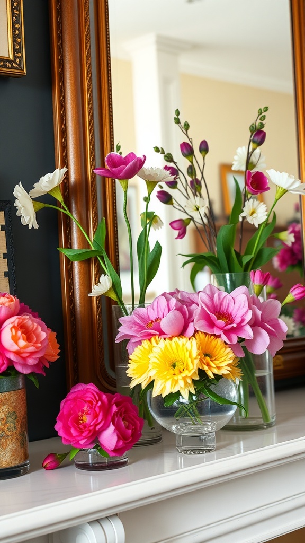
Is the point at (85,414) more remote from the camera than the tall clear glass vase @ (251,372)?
no

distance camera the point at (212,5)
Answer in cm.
around 193 centimeters

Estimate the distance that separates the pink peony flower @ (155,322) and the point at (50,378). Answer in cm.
around 30 centimeters

